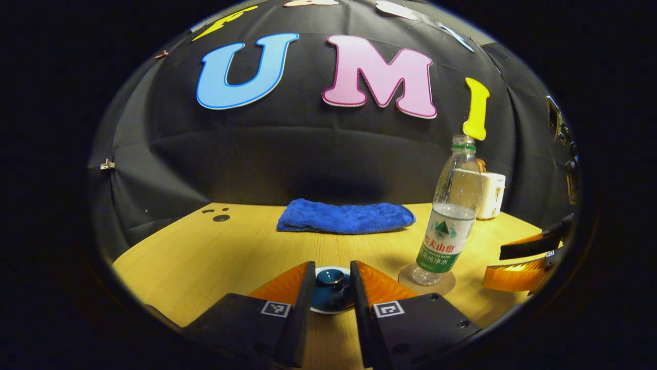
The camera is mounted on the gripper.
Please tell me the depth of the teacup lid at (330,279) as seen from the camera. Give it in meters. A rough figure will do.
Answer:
The teacup lid at (330,279) sits about 0.12 m away.
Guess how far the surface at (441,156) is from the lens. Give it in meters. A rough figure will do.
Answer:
The camera is 0.42 m from the surface at (441,156).
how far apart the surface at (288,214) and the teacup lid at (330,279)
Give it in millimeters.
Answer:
Roughly 298 mm.
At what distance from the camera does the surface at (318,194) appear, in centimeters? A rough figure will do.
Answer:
It's roughly 48 cm from the lens.
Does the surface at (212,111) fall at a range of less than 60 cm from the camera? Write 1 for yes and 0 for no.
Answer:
1
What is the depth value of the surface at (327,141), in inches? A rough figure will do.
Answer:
Its depth is about 16 in.
